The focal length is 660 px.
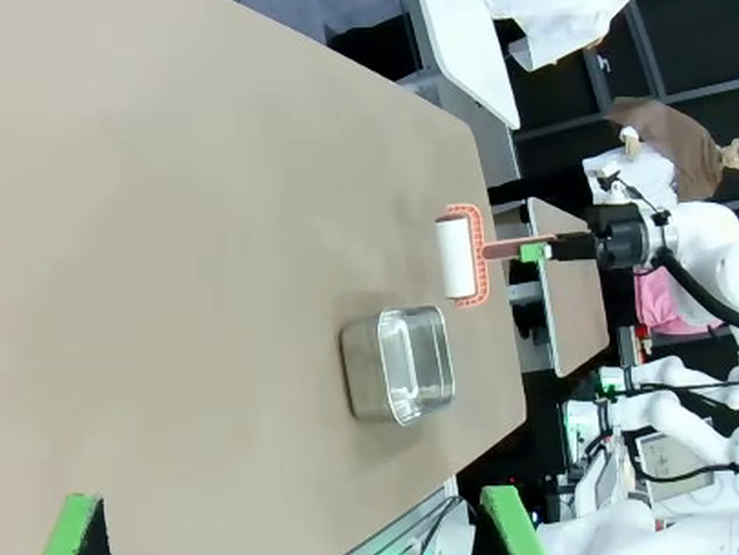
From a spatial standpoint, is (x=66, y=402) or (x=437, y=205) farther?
(x=437, y=205)

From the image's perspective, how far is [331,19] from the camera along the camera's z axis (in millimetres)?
2927

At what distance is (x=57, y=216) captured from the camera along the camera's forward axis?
421 mm

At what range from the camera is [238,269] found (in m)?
0.584

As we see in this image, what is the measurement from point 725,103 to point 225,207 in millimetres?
4912

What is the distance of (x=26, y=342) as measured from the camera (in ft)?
1.244

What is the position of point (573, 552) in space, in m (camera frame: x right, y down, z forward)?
(0.354, 0.450, 1.014)

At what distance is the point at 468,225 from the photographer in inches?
33.64

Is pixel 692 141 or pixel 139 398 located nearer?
pixel 139 398

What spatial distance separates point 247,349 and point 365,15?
9.989 feet

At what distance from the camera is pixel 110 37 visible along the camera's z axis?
0.496 m

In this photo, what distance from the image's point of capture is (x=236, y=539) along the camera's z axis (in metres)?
0.508

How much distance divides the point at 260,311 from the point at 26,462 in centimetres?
27.8

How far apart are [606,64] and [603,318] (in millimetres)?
2718

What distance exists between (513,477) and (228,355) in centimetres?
180.8

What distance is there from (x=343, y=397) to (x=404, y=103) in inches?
20.55

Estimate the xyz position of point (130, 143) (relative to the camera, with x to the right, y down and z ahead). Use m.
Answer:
(-0.188, -0.109, 0.498)

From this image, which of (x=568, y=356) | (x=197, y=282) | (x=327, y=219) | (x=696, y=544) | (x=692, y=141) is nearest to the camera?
(x=197, y=282)

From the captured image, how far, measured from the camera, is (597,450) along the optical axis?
2.327 m

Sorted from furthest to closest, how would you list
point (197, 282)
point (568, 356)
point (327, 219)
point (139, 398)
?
1. point (568, 356)
2. point (327, 219)
3. point (197, 282)
4. point (139, 398)

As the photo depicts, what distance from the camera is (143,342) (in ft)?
1.539

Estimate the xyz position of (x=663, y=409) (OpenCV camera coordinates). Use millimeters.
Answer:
(960, 408, 1979)

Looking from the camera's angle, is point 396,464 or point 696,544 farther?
point 696,544
